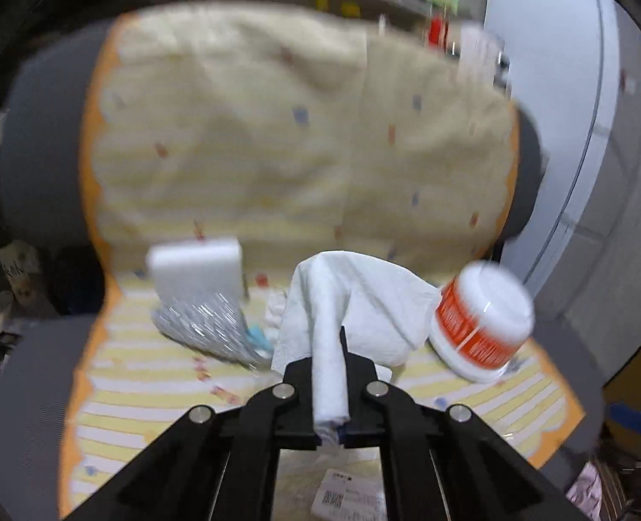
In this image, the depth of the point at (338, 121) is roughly 25 centimeters.
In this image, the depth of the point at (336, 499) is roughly 13 centimeters.
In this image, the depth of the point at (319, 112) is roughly 24 centimeters.
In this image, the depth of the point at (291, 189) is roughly 27 centimeters.
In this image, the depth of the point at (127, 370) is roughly 19 centimeters.
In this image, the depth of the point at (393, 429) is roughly 6 centimeters.
